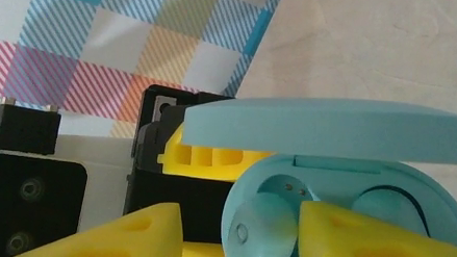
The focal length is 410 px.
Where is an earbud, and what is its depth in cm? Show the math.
Position in the image: (259, 247)
Opposite edges: (230, 226), (294, 249)
Size in the image = √((294 − 230)² + (249 − 226)²) = 68 px
Actual size ≈ 1.6 cm
Depth = focal length × actual size / size in the image = 410 × 1.6 / 68 = 9.6 cm
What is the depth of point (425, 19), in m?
0.43
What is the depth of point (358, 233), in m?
0.07
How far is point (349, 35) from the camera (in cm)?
51.3
